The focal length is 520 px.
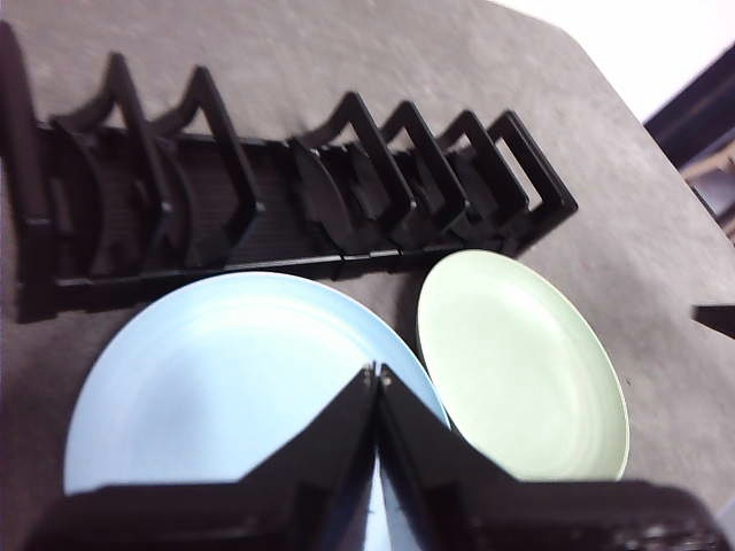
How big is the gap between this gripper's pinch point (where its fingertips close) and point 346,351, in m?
0.205

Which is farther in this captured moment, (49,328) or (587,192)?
(587,192)

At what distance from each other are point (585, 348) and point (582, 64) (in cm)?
72.7

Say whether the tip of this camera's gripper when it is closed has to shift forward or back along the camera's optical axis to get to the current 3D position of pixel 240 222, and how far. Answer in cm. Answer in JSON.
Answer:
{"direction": "forward", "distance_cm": 14.7}

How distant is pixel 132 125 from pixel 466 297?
275 millimetres

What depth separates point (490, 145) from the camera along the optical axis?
445 mm

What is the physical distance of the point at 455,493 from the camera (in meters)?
0.058

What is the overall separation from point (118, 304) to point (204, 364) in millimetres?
55

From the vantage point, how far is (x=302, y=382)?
1.031 ft

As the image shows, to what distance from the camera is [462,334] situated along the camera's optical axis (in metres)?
0.406

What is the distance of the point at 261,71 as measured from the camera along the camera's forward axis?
1.504ft

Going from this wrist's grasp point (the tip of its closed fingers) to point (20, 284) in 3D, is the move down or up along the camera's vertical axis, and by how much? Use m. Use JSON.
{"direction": "up", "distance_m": 0.023}

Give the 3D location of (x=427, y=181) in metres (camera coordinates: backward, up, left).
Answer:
(-0.466, 0.085, -0.046)

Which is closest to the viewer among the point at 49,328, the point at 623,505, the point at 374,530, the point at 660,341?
the point at 623,505

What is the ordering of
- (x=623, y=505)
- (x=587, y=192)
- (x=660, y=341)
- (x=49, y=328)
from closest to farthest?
1. (x=623, y=505)
2. (x=49, y=328)
3. (x=660, y=341)
4. (x=587, y=192)

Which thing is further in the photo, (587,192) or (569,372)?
(587,192)

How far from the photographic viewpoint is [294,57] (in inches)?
19.63

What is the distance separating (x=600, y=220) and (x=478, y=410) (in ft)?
1.259

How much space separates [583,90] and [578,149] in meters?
0.226

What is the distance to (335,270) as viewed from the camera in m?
0.364

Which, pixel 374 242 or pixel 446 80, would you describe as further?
pixel 446 80

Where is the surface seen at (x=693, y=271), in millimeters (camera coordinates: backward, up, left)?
(-715, 7, -432)

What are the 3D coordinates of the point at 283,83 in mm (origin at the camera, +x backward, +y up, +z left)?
(-466, 172, 83)

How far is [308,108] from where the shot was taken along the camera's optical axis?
464 mm

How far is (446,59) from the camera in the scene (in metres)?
0.675

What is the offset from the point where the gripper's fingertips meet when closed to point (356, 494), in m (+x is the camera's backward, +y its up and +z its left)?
(0.034, -0.014, 0.004)

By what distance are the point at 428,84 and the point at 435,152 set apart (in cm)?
26.1
